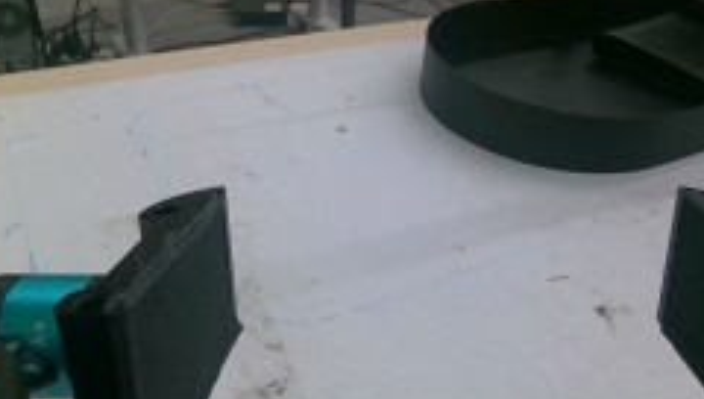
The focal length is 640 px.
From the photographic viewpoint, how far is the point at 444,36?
38.7 centimetres

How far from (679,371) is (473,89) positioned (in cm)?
15.9

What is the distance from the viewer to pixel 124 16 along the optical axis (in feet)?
5.65

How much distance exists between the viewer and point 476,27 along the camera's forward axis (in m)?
0.41

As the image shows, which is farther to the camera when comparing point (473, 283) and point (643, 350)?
point (473, 283)

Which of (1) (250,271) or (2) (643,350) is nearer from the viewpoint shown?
(2) (643,350)

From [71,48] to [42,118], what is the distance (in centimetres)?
161.6

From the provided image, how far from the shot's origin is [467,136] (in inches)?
12.53

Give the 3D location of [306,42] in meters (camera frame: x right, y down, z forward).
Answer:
(-0.028, -0.101, 0.419)

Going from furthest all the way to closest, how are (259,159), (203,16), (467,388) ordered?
1. (203,16)
2. (259,159)
3. (467,388)

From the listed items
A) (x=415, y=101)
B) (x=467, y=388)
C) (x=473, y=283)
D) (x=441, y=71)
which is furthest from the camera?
(x=415, y=101)

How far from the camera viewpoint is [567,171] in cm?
30.0

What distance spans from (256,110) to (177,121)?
40 mm

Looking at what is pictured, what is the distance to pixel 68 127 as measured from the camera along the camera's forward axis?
1.027 ft

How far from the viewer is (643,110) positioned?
1.193 ft

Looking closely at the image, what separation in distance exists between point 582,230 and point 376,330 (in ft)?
0.35

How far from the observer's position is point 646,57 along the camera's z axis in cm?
40.0

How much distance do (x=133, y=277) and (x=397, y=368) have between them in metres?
0.13

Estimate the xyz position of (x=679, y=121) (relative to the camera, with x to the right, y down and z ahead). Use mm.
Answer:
(156, -37, 294)

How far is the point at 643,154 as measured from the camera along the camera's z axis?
29.7cm

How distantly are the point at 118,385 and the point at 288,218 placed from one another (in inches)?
7.41

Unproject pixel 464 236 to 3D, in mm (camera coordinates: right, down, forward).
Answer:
(46, 15, 256)

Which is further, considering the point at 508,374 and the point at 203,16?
the point at 203,16
